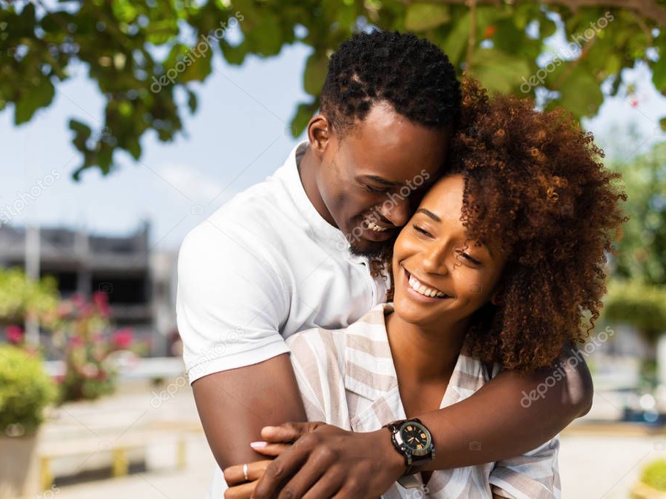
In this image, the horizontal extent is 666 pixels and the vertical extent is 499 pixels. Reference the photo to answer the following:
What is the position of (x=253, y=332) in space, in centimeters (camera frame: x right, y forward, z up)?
(-14, 133, -14)

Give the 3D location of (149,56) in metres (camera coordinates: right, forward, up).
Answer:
(-0.83, 3.47, 0.87)

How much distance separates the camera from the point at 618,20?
2709 mm

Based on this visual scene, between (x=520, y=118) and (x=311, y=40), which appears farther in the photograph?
(x=311, y=40)

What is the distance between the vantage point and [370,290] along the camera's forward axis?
1630 mm

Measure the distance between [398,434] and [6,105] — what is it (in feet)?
8.85

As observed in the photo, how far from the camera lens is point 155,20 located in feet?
11.7

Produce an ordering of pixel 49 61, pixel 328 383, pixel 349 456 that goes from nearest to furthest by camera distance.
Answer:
pixel 349 456 → pixel 328 383 → pixel 49 61

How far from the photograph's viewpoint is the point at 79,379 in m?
10.2

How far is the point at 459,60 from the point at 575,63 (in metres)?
0.38

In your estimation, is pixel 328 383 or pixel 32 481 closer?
pixel 328 383

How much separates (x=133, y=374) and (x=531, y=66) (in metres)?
14.5

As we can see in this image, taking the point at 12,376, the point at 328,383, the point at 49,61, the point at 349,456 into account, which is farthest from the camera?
the point at 12,376

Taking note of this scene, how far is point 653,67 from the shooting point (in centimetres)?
227

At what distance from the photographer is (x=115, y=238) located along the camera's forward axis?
2836 centimetres

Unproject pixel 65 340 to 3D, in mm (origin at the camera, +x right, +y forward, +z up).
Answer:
(-3575, 10260, -1220)

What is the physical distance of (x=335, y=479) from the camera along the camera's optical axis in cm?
117

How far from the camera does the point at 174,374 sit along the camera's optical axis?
16.3 meters

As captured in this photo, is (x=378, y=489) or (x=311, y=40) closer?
(x=378, y=489)

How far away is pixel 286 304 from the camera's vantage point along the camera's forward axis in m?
1.45

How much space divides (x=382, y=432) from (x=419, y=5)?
1.71m

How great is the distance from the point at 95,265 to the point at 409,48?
26.9m

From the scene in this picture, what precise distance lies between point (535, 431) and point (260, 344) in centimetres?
55
